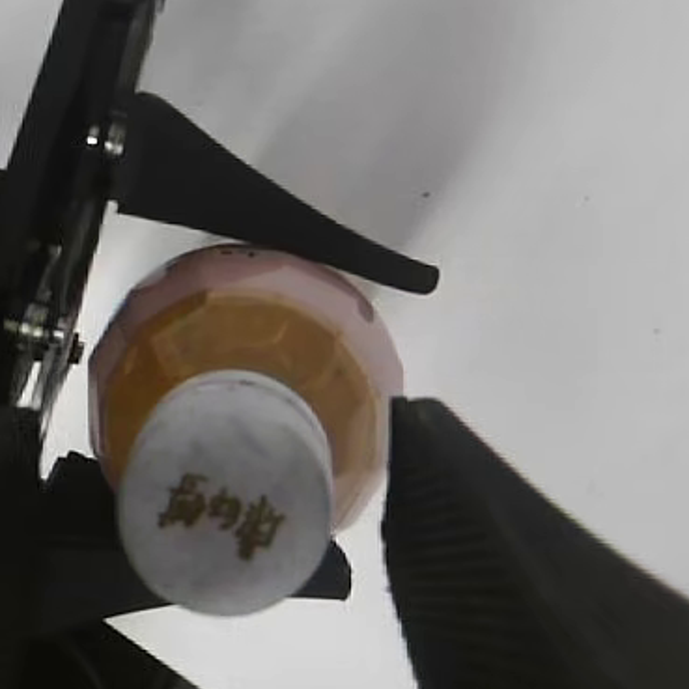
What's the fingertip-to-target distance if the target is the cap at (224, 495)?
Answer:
4 millimetres
